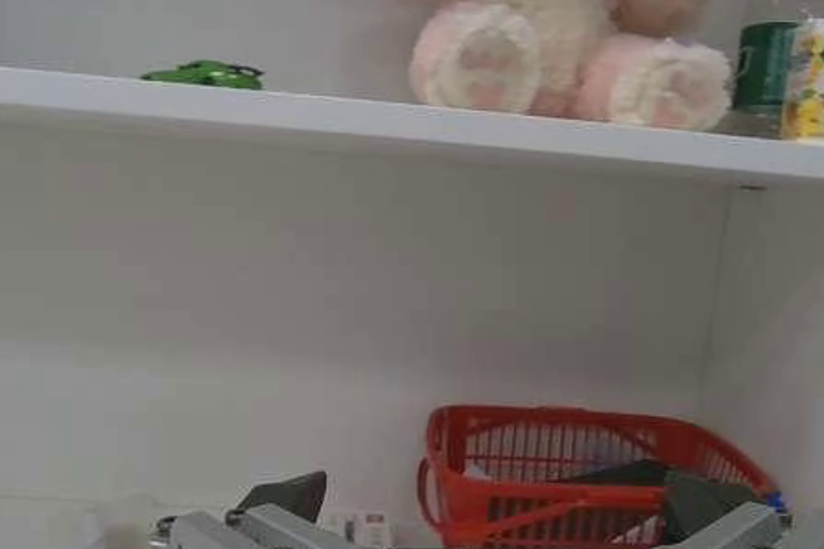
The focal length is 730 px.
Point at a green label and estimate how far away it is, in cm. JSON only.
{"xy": [765, 43], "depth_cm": 48.6}
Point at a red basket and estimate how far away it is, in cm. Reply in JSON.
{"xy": [500, 461], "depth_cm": 65.8}
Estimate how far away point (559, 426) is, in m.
0.664
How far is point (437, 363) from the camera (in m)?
0.652
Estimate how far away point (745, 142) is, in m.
0.398
